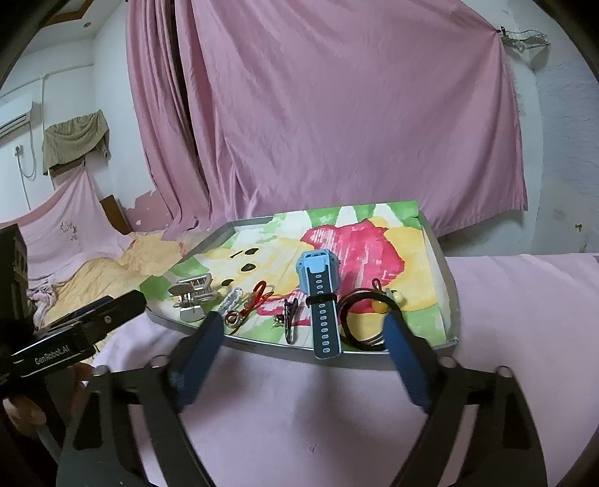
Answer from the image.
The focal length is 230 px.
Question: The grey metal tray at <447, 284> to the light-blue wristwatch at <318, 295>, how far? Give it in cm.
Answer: approx. 12.0 centimeters

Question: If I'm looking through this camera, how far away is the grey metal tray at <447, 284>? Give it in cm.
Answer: approx. 17.7 centimeters

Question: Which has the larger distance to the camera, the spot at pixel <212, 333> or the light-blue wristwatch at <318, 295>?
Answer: the light-blue wristwatch at <318, 295>

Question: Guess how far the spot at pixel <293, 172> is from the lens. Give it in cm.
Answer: approx. 94.6 centimeters

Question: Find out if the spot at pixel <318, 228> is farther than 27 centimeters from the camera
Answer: yes

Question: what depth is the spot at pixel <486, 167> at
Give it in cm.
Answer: approx. 68.4 centimeters

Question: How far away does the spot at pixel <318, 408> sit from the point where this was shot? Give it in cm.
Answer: approx. 13.8 centimeters

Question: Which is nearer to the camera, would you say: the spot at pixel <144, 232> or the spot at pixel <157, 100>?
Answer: the spot at pixel <157, 100>

